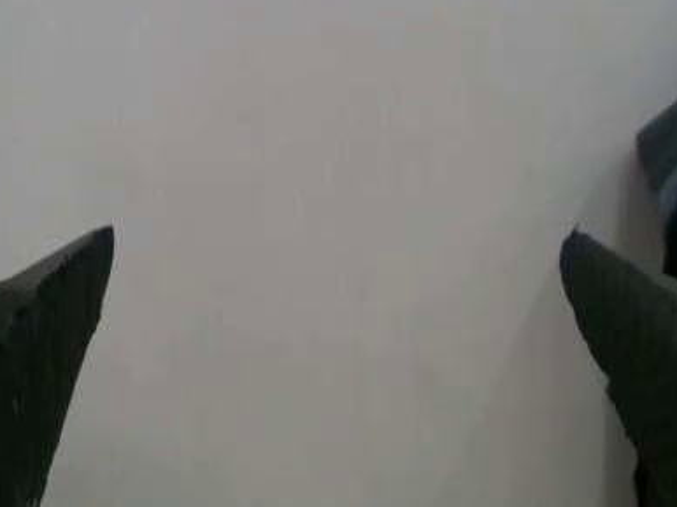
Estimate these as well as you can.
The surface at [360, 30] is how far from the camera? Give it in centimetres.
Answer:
About 40.9 cm
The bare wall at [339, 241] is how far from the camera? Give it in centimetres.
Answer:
About 42.4 cm
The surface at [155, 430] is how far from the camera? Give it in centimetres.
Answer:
About 44.9 cm
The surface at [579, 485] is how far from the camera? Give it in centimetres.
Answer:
About 43.7 cm
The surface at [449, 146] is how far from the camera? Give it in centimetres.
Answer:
About 41.4 cm
